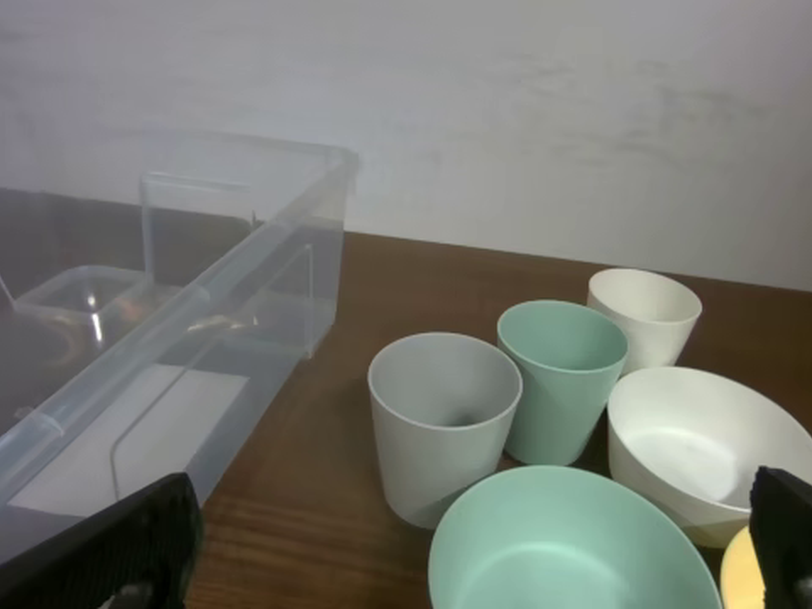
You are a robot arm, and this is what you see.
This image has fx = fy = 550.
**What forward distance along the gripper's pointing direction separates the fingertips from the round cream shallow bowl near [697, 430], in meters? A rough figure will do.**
0.23 m.

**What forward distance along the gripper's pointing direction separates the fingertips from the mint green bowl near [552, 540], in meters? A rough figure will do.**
0.13 m.

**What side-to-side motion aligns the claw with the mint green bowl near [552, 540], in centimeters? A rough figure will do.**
Estimate: 5 cm to the right.

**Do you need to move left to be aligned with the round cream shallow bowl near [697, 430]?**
No.

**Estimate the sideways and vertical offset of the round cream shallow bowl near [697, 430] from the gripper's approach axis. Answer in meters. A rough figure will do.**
Go 0.16 m to the right and 0.16 m down.

